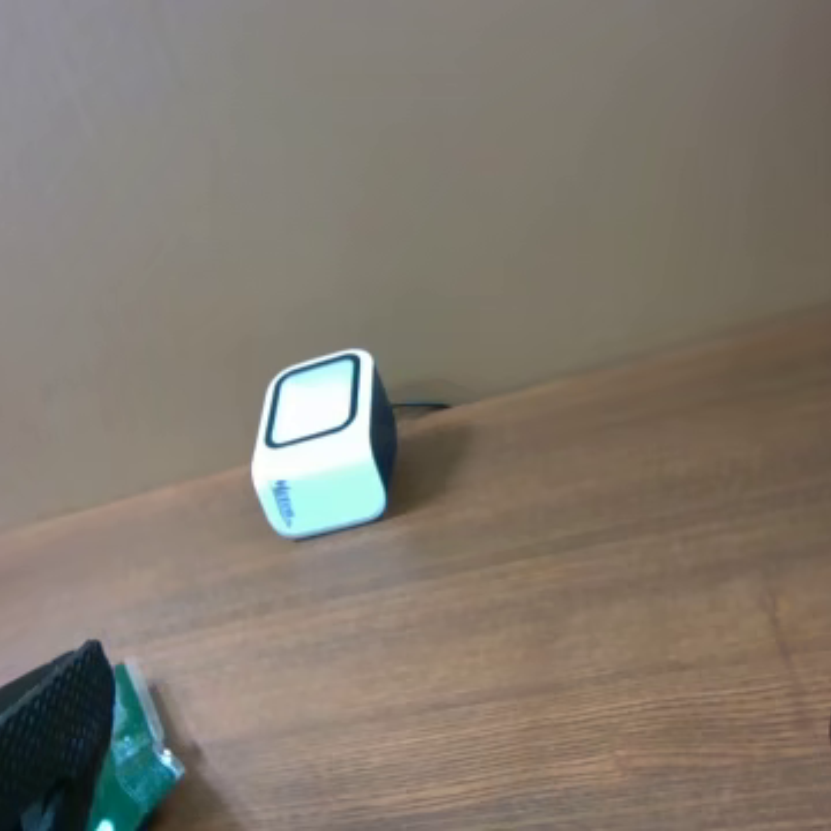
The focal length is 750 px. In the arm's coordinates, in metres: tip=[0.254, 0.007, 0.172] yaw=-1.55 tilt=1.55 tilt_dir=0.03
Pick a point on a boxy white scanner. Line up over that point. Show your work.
Boxy white scanner: pixel (328, 428)
Where the gripper would land: below the image
Error right in the image: about -0.147 m
Error up in the image: about 0.390 m
Image right, in the arm's axes = (cos(yaw), sin(yaw)) = (cos(-1.55), sin(-1.55)) = (0.021, -1.000)
Image up, in the arm's axes = (-sin(yaw), cos(yaw)) = (1.000, 0.021)
Move = error right * image right + error up * image up = -0.147 * (0.021, -1.000) + 0.390 * (1.000, 0.021) = (0.387, 0.155) m
New position = tip + move = (0.254, 0.007) + (0.387, 0.155) = (0.641, 0.162) m
Length of the move = sqrt(0.387^2 + 0.155^2) = 0.417 m
Lined up already (within 0.02 m)? 0.417 >= 0.02, so no
